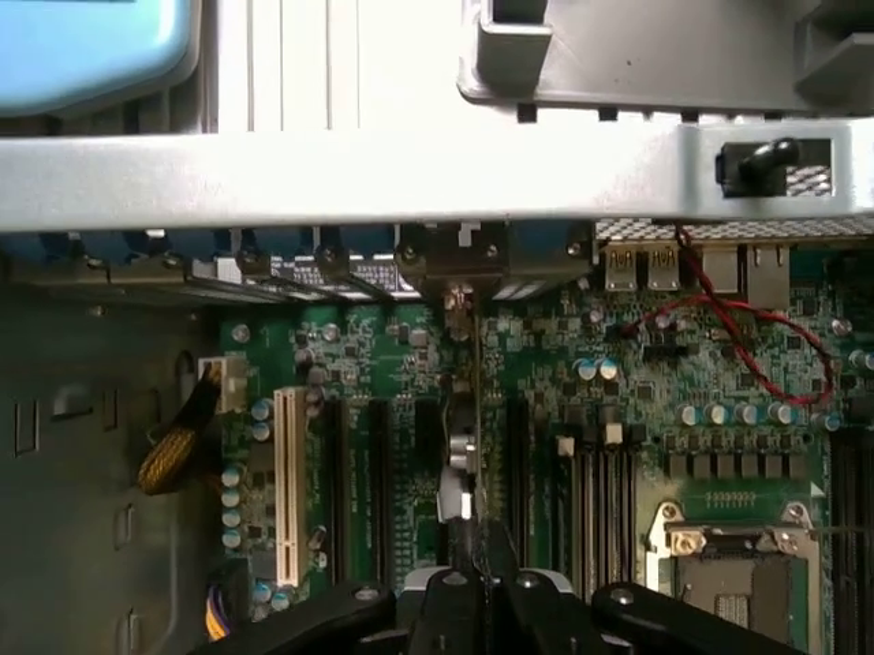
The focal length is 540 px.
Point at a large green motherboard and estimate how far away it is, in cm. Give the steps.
Position in the image: (642, 463)
Endpoints: (226, 453), (856, 453)
Span in pixels = 856 - 226 = 630 px
Real span ≈ 28.4 cm
Distance from the camera = focal length × real span / span in pixels = 540 × 28.4 / 630 = 24.3 cm
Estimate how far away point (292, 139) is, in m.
0.094
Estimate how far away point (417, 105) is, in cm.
26.4
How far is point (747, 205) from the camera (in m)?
0.093
